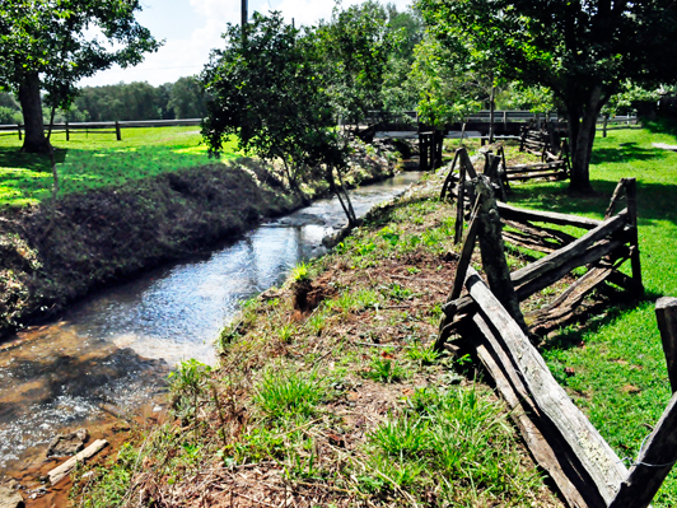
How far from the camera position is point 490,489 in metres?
3.59

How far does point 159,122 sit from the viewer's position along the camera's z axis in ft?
112

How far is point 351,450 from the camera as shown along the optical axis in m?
4.09

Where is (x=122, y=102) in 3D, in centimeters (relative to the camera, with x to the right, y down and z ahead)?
(-3357, -2355, 7570)

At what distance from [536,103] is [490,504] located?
2972cm

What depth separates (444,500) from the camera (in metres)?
3.49

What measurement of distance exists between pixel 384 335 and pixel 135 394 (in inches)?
173

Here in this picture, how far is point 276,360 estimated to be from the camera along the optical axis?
6019 millimetres

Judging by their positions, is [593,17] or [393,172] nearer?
[593,17]

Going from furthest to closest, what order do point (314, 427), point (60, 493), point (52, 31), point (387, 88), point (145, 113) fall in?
1. point (145, 113)
2. point (387, 88)
3. point (52, 31)
4. point (60, 493)
5. point (314, 427)

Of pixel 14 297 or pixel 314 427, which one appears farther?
pixel 14 297

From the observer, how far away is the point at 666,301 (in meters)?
2.49

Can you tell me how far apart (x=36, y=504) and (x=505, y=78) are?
1587cm

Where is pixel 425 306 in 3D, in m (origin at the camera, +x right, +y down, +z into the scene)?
(1.24, 0.75, 6.97)

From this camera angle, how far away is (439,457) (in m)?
3.86

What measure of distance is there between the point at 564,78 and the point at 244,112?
30.6 feet

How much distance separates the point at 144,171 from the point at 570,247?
1662 centimetres

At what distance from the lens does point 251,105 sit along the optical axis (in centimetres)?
1411

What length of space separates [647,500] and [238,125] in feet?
45.0

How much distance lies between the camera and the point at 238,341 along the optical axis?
27.4 ft

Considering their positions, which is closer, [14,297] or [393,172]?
[14,297]

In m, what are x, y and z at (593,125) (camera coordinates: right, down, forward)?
(7.89, -3.97, 15.12)

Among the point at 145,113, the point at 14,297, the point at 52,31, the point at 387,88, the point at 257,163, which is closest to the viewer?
the point at 14,297
